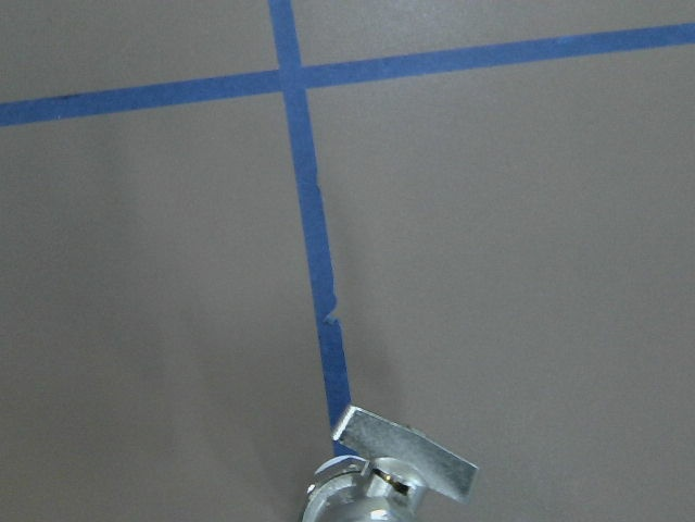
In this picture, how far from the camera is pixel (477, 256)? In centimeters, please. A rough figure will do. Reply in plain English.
Approximately 22 centimeters.
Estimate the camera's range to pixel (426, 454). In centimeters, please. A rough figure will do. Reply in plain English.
Close to 17 centimeters.
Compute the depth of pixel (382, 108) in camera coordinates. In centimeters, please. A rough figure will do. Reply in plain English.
I'd say 22 centimeters.
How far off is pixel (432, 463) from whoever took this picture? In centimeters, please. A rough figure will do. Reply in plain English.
16 centimeters from the camera.
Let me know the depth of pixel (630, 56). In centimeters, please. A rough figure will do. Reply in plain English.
23 centimeters.
